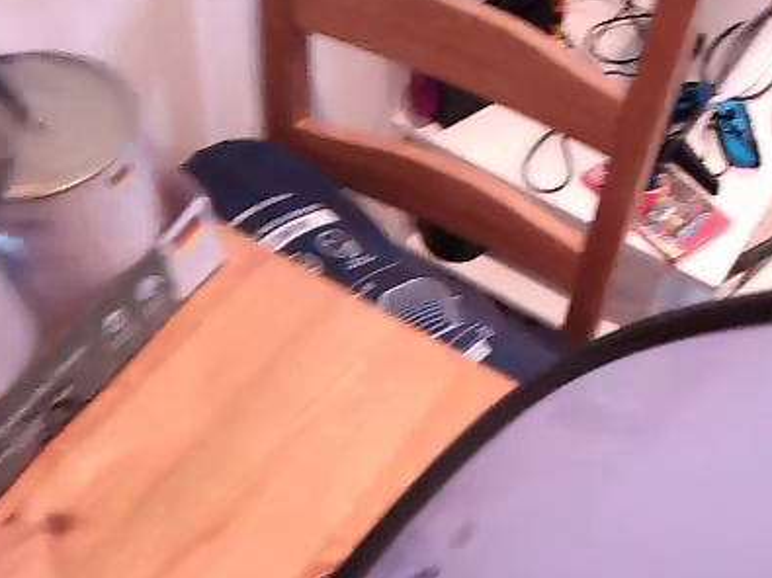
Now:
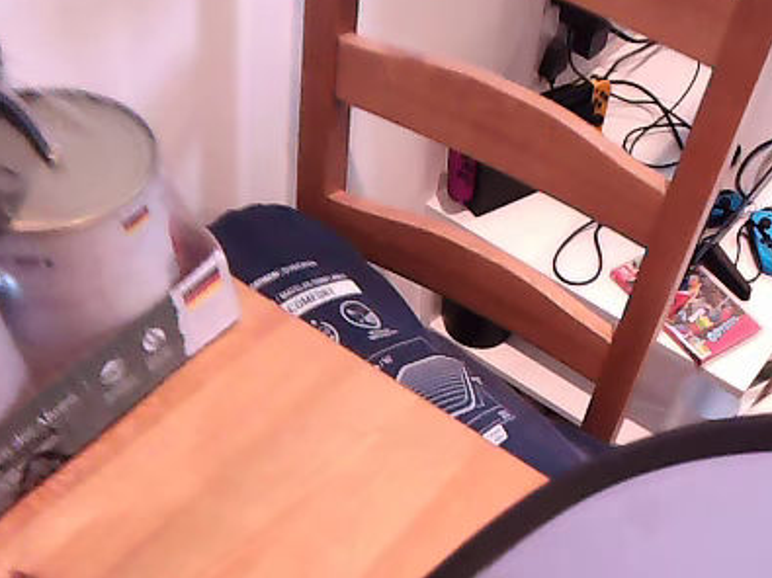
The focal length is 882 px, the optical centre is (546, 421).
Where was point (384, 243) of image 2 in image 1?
[354, 167]
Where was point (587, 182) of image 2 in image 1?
[545, 93]
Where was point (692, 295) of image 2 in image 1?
[663, 194]
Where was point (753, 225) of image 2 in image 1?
[719, 117]
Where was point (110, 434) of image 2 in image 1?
[119, 379]
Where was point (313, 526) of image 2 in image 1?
[317, 449]
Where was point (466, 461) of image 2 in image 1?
[451, 380]
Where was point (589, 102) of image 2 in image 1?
[545, 1]
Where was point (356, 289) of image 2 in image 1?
[332, 218]
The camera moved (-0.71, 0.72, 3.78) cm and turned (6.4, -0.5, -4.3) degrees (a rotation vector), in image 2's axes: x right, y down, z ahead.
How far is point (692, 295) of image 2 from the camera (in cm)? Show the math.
In image 1: (663, 194)
Lens distortion: small
Corrected for the turn = (663, 194) rotated by (-6.4, 0.5, 4.3) degrees = (681, 306)
Disparity in x = 681 - 692 = -11 px
Pixels from centre = 681 - 546 = 135 px
Depth = (focal length * move right - pixels from centre * move ahead) / disparity = (882 * (-0.71) - 135 * 3.78) / (-11) = (-626.22 - 510.3) / (-11) = -1136.52 / (-11) = 103.3 cm
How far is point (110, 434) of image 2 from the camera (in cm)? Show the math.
In image 1: (119, 379)
Lens distortion: small
Corrected for the turn = (119, 379) rotated by (-6.4, 0.5, 4.3) degrees = (130, 446)
Disparity in x = 130 - 110 = 20 px
Pixels from centre = 130 - 546 = -416 px
Depth = (focal length * move right - pixels from centre * move ahead) / disparity = (882 * (-0.71) - (-416) * 3.78) / 20 = (-626.22 - (-1572.48)) / 20 = 946.26 / 20 = 47.3 cm
